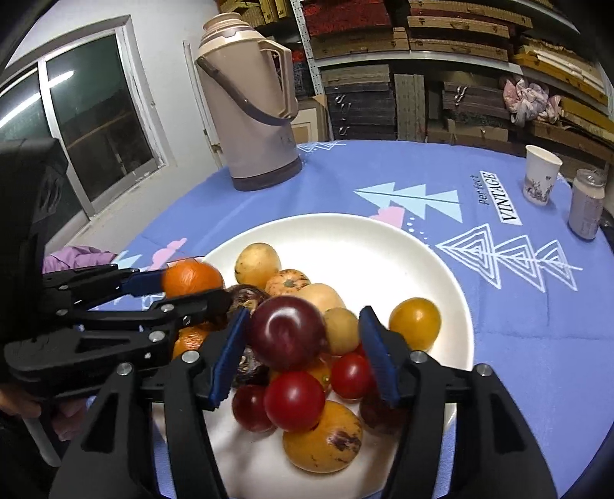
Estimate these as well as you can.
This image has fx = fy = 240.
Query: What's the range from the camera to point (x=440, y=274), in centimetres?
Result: 16.0 centimetres, roughly.
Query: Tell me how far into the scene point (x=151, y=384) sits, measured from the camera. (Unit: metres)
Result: About 0.059 metres from the camera.
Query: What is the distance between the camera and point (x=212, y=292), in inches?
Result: I'd estimate 5.4 inches.
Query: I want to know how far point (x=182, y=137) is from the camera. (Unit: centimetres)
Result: 118.0 centimetres from the camera.
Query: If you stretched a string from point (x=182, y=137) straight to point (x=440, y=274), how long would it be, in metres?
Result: ~1.506 metres
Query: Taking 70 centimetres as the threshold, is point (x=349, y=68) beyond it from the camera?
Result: yes
